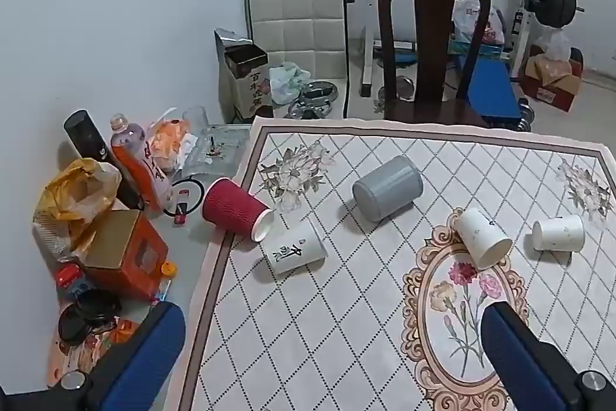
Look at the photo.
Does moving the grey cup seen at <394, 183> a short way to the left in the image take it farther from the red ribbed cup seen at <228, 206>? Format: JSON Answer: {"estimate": "no"}
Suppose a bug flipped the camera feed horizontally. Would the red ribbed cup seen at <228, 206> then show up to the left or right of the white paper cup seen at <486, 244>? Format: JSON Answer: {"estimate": "right"}
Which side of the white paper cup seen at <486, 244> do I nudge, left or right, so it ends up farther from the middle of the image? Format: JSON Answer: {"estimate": "left"}
